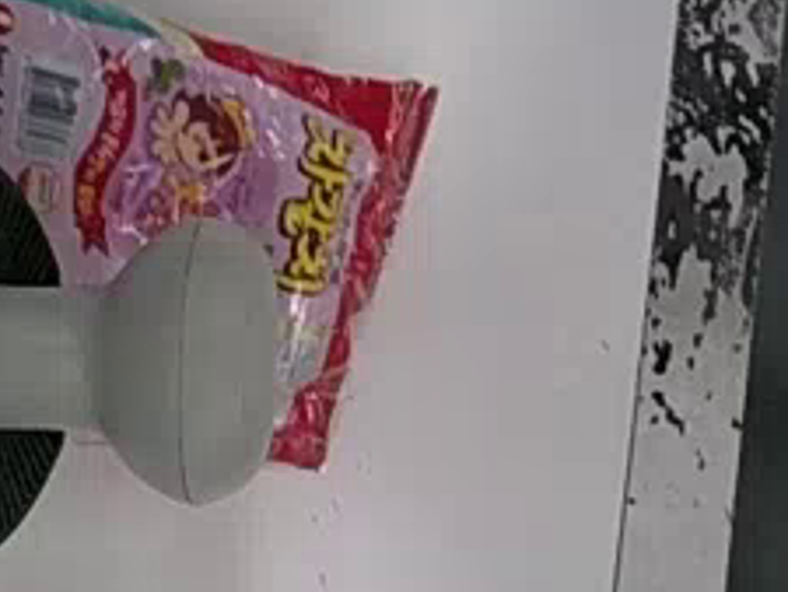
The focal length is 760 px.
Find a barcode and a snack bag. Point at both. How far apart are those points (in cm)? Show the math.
Barcode: pixel (54, 106), depth ≈ 23.2 cm
Snack bag: pixel (148, 127), depth ≈ 25.4 cm
Offset in the image plane ≈ 2.5 cm
Depth offset = 25.4 − 23.2 = 2.2 cm
Distance = √(offset in the image plane² + depth offset²) = √(2.5² + 2.2²) = 3.3 cm
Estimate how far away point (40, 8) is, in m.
0.232
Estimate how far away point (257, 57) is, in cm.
28.5
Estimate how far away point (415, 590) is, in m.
0.397
